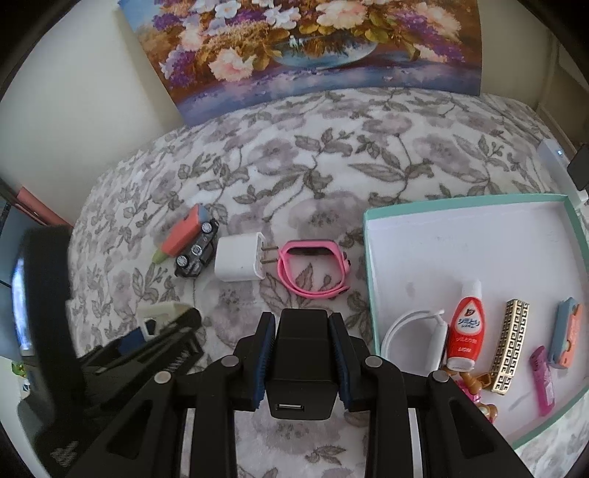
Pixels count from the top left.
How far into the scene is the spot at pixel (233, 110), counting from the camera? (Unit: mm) Close to 348 millimeters.
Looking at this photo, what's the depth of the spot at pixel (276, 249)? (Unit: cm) 20.9 centimeters.
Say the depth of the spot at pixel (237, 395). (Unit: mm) Close to 64 millimeters.
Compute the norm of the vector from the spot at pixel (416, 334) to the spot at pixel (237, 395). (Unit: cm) I get 14.4 centimeters.
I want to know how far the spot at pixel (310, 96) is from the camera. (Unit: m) Estimated at 0.306 meters.
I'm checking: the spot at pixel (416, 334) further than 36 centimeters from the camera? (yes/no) No.
